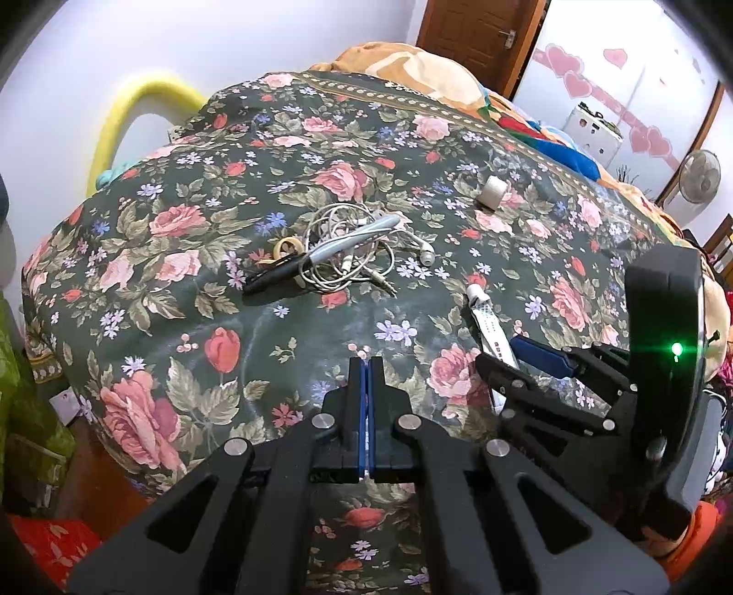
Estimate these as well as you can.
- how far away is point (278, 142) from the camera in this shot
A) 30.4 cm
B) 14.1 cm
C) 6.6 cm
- A
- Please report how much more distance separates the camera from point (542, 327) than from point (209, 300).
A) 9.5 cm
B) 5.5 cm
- B
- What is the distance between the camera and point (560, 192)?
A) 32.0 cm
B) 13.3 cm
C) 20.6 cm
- A
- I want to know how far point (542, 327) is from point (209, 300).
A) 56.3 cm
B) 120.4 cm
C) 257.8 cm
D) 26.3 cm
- D
